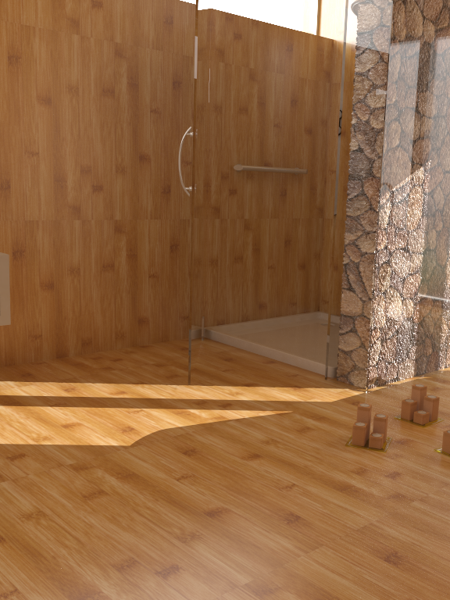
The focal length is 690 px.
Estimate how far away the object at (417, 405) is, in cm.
268.0
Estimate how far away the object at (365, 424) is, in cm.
241.4
